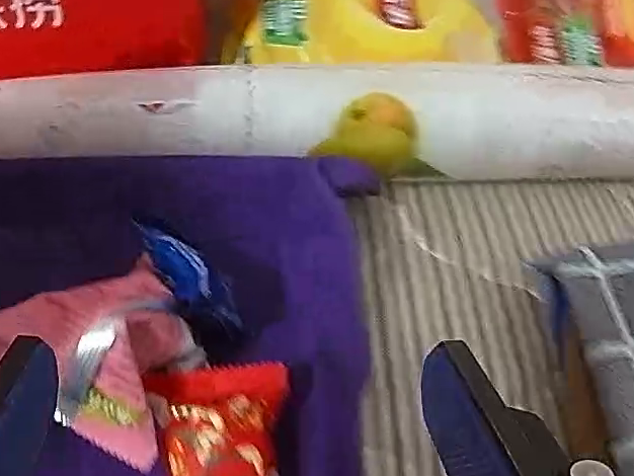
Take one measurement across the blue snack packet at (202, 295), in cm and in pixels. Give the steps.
Actual span ≈ 5.8 cm
Edges: (160, 225), (231, 344)
Apparent span = √((231 − 160)² + (344 − 225)²) = 139 px
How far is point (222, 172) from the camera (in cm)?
29.5
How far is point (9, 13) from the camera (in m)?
0.303
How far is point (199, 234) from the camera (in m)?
0.296
